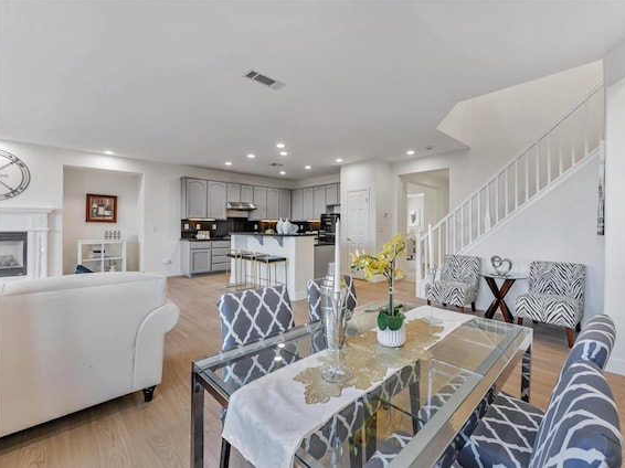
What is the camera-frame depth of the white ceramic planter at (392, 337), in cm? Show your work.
Edge pixels: (376, 336), (405, 336)
True size parallel to the image plane ≈ 13.3 cm
Size in pixels = 405 − 376 = 29 px
Focal length ≈ 300 px
Distance from the camera = focal length × true size / size in pixels = 300 × 13.3 / 29 = 137.6 cm
